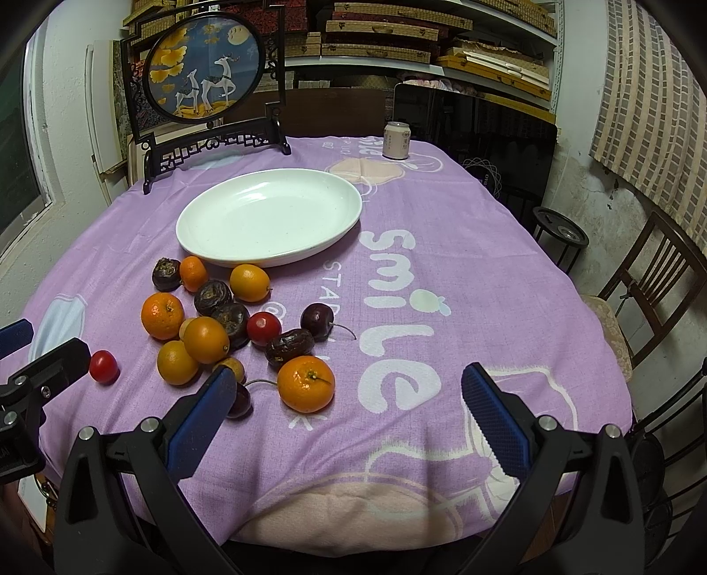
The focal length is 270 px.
1. Is the spot at pixel <377, 170> nearer than 0.2 m to the camera or not? Return a boolean.
false
2. Judging by depth only, is the spot at pixel <210, 172> nearer to the viewer than the spot at pixel <325, 349>? Return a boolean.
false
3. the spot at pixel <288, 119> further than 0.5 m from cam
Return a boolean.
true
4. Which of the spot at pixel <226, 316> and the spot at pixel <184, 283> is at the greater distance from the camera?
the spot at pixel <184, 283>
5. Next, the distance between the spot at pixel <210, 172> and the spot at pixel <325, 349>.
0.552 m
6. need distance the spot at pixel <136, 297> to the spot at pixel <226, 316>
0.149 m
7. What distance separates the spot at pixel <136, 297> from the camera?
0.249 m
